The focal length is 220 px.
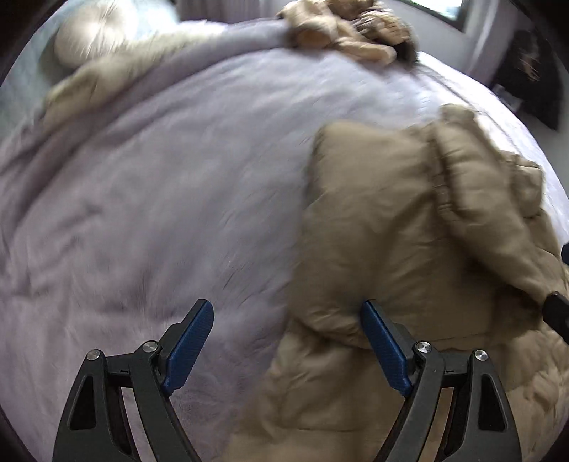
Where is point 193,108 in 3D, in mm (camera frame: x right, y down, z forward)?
(-134, -196, 257)

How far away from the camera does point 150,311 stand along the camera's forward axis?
13.5 cm

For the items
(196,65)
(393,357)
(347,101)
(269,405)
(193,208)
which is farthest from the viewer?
(196,65)

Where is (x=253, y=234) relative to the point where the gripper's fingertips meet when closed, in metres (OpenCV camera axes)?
(-0.023, -0.041, 0.031)

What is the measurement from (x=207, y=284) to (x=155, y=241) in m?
0.06

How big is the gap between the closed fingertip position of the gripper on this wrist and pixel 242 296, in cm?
3.0

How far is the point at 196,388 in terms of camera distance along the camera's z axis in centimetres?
11.1

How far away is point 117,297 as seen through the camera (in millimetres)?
138

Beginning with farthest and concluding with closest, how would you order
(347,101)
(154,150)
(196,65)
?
1. (196,65)
2. (347,101)
3. (154,150)

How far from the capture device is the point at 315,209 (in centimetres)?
12.6

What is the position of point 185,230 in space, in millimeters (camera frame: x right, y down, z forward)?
(-80, -11, 165)

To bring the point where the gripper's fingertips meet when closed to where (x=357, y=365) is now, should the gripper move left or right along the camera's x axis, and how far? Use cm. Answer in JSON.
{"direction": "right", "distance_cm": 3.9}

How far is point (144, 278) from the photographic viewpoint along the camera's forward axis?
146 millimetres

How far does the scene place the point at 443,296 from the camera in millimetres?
101

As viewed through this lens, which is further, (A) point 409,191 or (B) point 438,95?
(B) point 438,95

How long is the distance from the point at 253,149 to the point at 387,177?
5.51 inches

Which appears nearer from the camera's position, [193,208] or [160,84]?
[193,208]

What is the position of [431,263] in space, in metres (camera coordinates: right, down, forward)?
(0.083, 0.011, 0.107)

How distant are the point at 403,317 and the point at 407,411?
6.9 centimetres

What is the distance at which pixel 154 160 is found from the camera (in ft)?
0.68

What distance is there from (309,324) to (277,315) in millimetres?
29

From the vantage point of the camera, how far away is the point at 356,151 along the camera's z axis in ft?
0.44

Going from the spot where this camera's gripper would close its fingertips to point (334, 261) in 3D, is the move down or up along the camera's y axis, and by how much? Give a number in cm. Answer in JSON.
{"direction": "up", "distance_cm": 2.6}

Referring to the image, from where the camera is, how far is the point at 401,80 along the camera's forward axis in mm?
340

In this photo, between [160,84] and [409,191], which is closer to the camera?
[409,191]

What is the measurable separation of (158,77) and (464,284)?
50.4 cm

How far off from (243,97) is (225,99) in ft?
0.09
